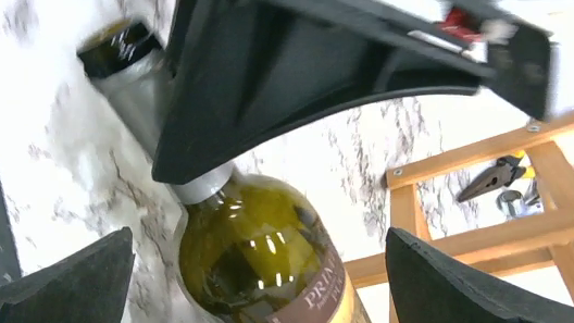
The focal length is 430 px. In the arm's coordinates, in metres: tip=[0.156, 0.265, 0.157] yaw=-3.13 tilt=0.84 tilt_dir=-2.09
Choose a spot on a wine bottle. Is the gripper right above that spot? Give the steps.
Wine bottle: pixel (261, 264)
Where the gripper would land: (215, 215)
Offset right in the picture ~ 0.015 m
Offset up in the picture ~ -0.021 m
Picture right, in the arm's axes = (cos(yaw), sin(yaw)) = (cos(-3.13), sin(-3.13)) = (-1.000, -0.012)
Picture up, in the arm's axes = (-sin(yaw), cos(yaw)) = (0.012, -1.000)
Move = offset right * picture right + offset up * picture up = 0.015 * (-1.000, -0.012) + (-0.021) * (0.012, -1.000) = (-0.015, 0.021) m
Target = tip + move = (0.156, 0.265) + (-0.015, 0.021) = (0.141, 0.286) m
Distance to move = sqrt((-0.015)**2 + 0.021**2) = 0.026 m
Lined up (within 0.02 m)? 0.026 >= 0.02, so no
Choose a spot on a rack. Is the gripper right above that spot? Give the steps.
Rack: pixel (572, 237)
Where the gripper would land: (215, 215)
Offset right in the picture ~ 0.178 m
Offset up in the picture ~ -0.025 m
Picture right, in the arm's axes = (cos(yaw), sin(yaw)) = (cos(-3.13), sin(-3.13)) = (-1.000, -0.012)
Picture up, in the arm's axes = (-sin(yaw), cos(yaw)) = (0.012, -1.000)
Move = offset right * picture right + offset up * picture up = 0.178 * (-1.000, -0.012) + (-0.025) * (0.012, -1.000) = (-0.178, 0.023) m
Target = tip + move = (0.156, 0.265) + (-0.178, 0.023) = (-0.022, 0.288) m
Distance to move = sqrt((-0.178)**2 + 0.023**2) = 0.179 m
Lined up (within 0.02 m)? 0.179 >= 0.02, so no
